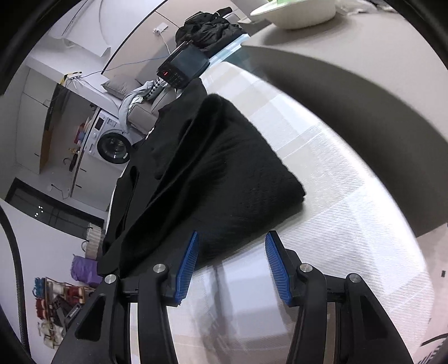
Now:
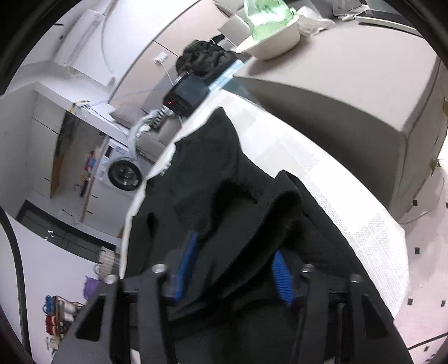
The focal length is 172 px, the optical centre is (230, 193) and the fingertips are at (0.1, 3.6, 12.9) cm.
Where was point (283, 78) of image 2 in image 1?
[309, 52]
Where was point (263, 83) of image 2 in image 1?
[281, 54]
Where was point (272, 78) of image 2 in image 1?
[294, 50]
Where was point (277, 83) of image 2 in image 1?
[300, 55]
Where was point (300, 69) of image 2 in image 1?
[334, 45]
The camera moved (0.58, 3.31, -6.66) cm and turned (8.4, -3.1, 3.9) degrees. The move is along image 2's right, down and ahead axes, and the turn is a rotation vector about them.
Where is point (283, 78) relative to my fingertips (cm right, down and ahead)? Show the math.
In image 1: (309, 52)
Lens distortion: too large to triangulate
Depth ≈ 19.6 cm
Right of the camera ≈ 7.6 cm
Down from the camera ≈ -16.3 cm
From the fingertips = (right, down, depth) − fingertips = (7.6, -16.3, 19.6) − (0.1, 3.6, 12.9) = (7.5, -19.9, 6.7) cm
Would the fingertips close on that exact spot? no
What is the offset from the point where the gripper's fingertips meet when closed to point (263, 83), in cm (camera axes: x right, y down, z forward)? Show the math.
In image 1: (281, 54)
Lens distortion: too large to triangulate
Depth ≈ 24.7 cm
Right of the camera ≈ 5.7 cm
Down from the camera ≈ -18.9 cm
From the fingertips = (right, down, depth) − fingertips = (5.7, -18.9, 24.7) − (0.1, 3.6, 12.9) = (5.6, -22.5, 11.8) cm
Would the fingertips close on that exact spot? no
